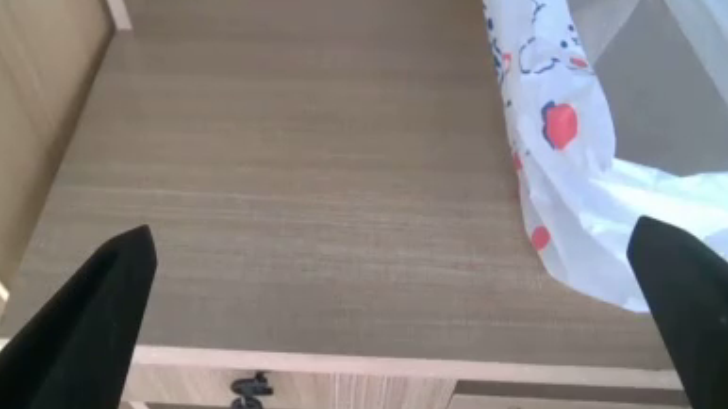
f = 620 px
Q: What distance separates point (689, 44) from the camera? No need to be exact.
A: 47 cm or so.
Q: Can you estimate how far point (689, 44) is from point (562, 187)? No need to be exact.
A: That's roughly 20 cm.
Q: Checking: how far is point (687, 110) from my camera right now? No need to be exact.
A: Looks like 46 cm.
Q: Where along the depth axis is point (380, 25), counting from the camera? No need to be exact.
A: The camera is 61 cm from point (380, 25).
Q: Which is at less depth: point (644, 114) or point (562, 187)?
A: That would be point (562, 187).
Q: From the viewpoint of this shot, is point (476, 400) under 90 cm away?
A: Yes.
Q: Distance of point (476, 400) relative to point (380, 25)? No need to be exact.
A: That's roughly 36 cm.
